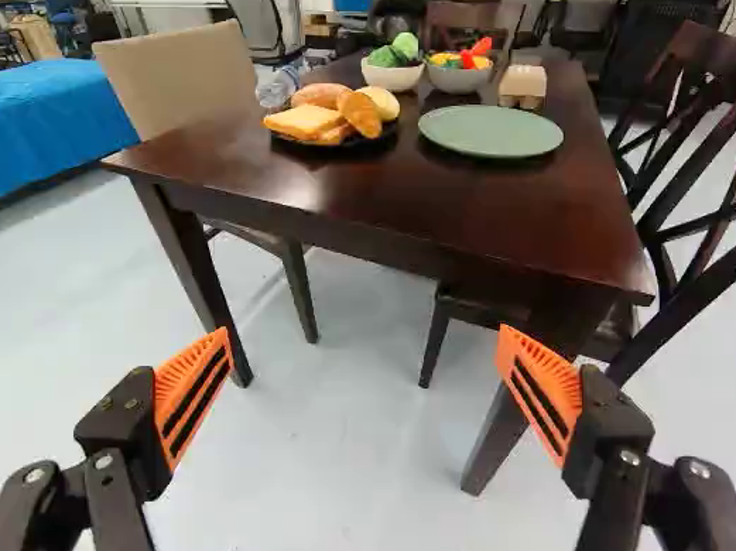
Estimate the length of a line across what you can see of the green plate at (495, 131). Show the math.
Physical size ≈ 25.5 cm
Endpoints: (421, 131), (561, 131)
Size in the image = 561 - 421 = 140 px
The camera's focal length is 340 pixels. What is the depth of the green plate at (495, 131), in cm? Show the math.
Depth = focal length * physical size / size in the image = 340 * 25.5 / 140 = 61.9 cm
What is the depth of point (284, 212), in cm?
45.3
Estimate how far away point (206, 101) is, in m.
1.01
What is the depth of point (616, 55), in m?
2.68
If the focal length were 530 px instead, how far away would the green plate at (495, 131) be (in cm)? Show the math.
Depth = focal length * physical size / size in the image = 530 * 25.5 / 140 = 96.5 cm
